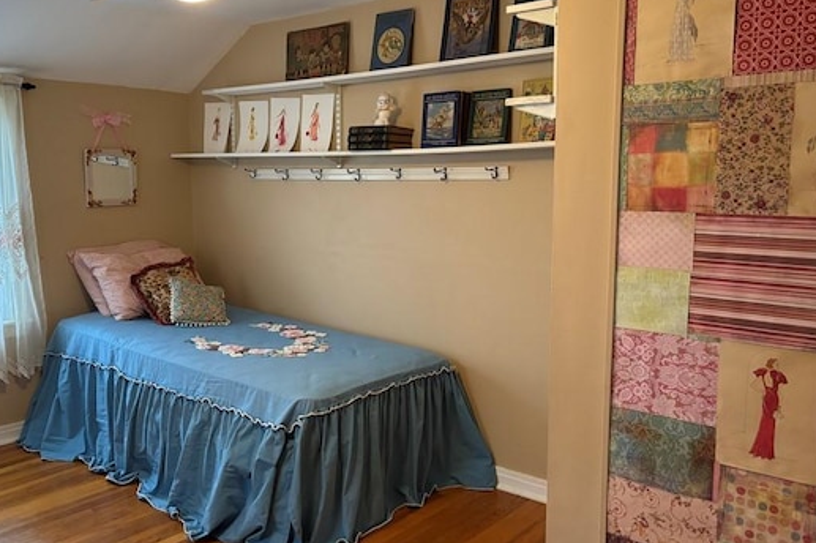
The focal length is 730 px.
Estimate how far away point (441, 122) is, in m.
3.387
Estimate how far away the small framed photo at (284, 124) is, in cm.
413.3
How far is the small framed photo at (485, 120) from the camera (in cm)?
328.5
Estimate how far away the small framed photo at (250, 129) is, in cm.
431.2
